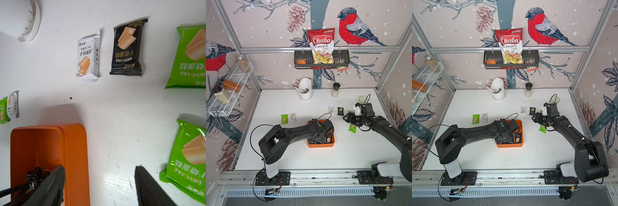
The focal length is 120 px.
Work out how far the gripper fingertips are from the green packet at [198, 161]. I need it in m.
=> Approx. 0.119 metres
